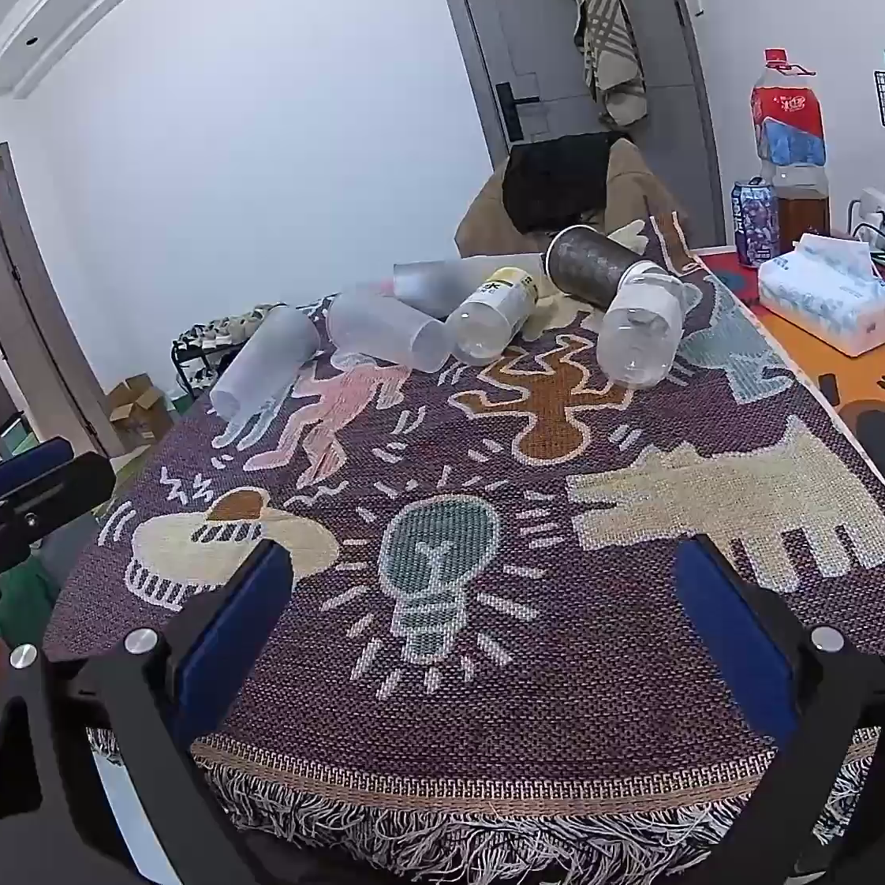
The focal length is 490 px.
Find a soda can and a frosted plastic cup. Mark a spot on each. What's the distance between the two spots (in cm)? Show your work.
Soda can: pixel (756, 214), depth ≈ 50.5 cm
Frosted plastic cup: pixel (365, 324), depth ≈ 53.3 cm
Difference in the image plane ≈ 49.6 cm
Depth difference = 53.3 - 50.5 = 2.8 cm
Straight-line distance = √(difference in the image plane² + depth difference²) = √(49.6² + 2.8²) = 49.7 cm
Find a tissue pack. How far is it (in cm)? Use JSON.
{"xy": [830, 288], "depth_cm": 35.1}
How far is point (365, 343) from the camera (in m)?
0.547
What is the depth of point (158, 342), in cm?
219.4
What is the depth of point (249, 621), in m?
0.080
